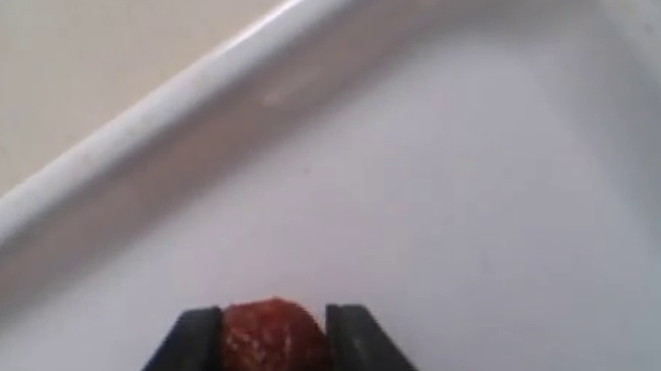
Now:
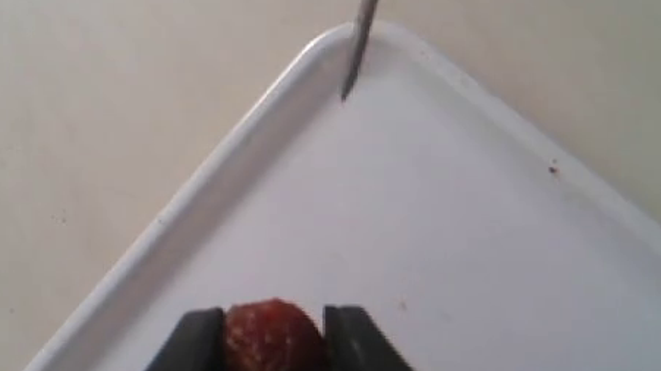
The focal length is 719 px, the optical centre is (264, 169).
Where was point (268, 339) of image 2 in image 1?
moved
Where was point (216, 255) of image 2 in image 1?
[51, 335]
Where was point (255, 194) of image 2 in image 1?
[161, 232]
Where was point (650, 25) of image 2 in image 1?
out of view
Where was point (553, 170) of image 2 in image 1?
out of view
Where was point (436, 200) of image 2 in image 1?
[540, 353]
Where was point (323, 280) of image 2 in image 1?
out of view
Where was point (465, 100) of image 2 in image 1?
out of view
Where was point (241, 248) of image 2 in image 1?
[106, 335]
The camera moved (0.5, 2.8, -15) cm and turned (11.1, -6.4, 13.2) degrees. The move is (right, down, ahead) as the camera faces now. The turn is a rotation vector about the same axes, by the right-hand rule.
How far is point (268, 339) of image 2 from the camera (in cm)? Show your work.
In image 1: it moved, so can't triangulate
Estimated depth ≈ 10.8 cm
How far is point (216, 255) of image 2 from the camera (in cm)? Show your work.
In image 1: (51, 335)
Lens distortion: small
Corrected for the turn = (51, 335) rotated by (-11.1, 6.4, -13.2) degrees = (185, 522)
Shift in y = 522 − 255 = 267 px
Pixels from centre = 522 − 169 = 353 px
Depth = (focal length × move down − pixels from centre × move ahead) / shift = (719 × 2.8 − 353 × (-15)) / 267 = (2013.2 − (-5295)) / 267 = 7308.2 / 267 = 27.4 cm
